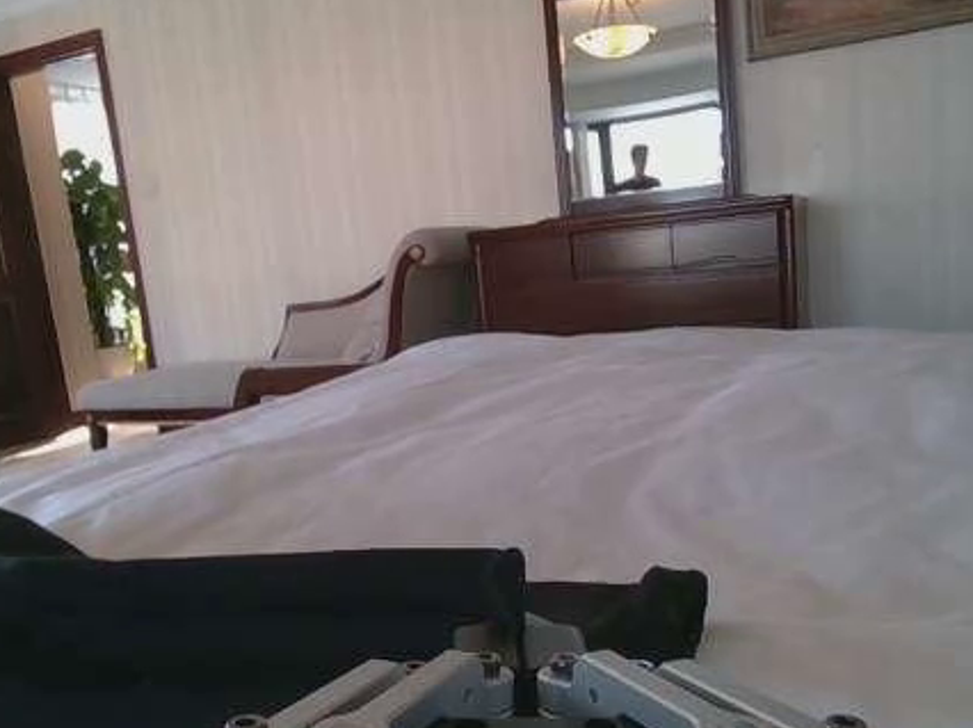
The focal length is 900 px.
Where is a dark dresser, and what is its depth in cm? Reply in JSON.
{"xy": [711, 263], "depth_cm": 301.0}
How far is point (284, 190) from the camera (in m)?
4.21
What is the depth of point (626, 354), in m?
1.28
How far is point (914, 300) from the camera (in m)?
3.20
